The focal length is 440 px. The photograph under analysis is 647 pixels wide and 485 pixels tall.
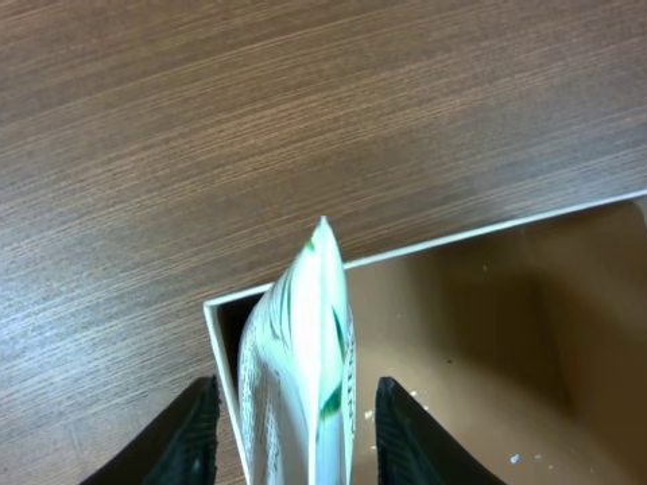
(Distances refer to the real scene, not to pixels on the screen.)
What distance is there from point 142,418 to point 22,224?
139 millimetres

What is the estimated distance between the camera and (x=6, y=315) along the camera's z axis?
251 mm

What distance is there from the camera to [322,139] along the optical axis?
0.896 ft

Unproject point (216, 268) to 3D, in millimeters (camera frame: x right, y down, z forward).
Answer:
(-65, 16, 263)

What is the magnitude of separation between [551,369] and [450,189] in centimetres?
12.6

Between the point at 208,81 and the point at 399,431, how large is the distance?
0.25 metres

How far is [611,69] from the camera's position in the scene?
290 mm

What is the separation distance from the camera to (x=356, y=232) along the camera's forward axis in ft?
0.89

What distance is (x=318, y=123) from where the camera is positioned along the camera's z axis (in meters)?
0.27

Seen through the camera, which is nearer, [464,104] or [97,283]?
[97,283]

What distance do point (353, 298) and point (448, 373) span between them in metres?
0.07

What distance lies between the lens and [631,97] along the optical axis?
28.9 cm

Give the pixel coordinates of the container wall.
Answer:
(463, 247)

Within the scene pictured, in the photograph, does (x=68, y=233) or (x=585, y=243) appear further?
(x=68, y=233)

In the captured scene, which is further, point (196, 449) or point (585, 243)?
point (585, 243)

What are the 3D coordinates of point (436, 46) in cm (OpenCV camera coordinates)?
(7.1, -12.5, 28.2)

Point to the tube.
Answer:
(299,336)

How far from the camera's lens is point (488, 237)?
0.900 ft

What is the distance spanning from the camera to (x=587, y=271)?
22.6 cm
